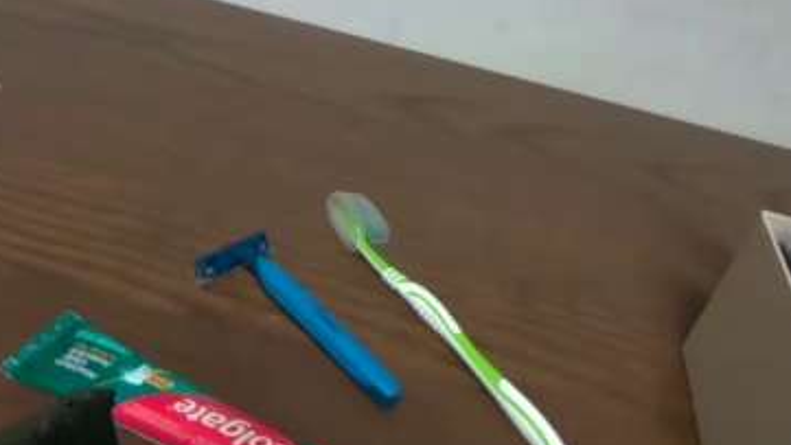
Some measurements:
Prompt: In standard image pixel coordinates, would the check x(the green toothbrush at pixel (452, 334)) > x(the blue razor at pixel (299, 316)) pass?
Response: Yes.

Prompt: To push the green toothbrush at pixel (452, 334) away from the toothpaste tube at pixel (189, 421), which side of the green toothbrush at pixel (452, 334) does my hand go on, left or right, from the camera's view?
Response: Left.

Prompt: If paint floods the photo upward from the bottom, does the toothpaste tube at pixel (189, 421) stay clear of it longer than the green toothbrush at pixel (452, 334)?
Response: No.

